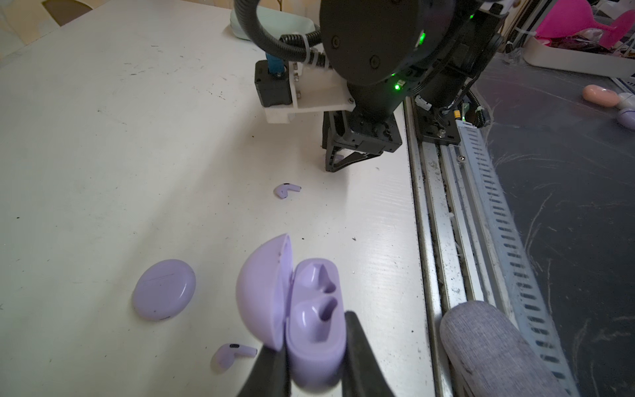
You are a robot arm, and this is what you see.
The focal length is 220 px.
Operator: Would the lavender plastic charging case near <281, 298> go between two walls 6 cm apart? Return a boolean.
Robot: true
Operator: depth of the lavender plastic charging case near <281, 298>
No need to be exact.
Robot: It's about 8 cm away.
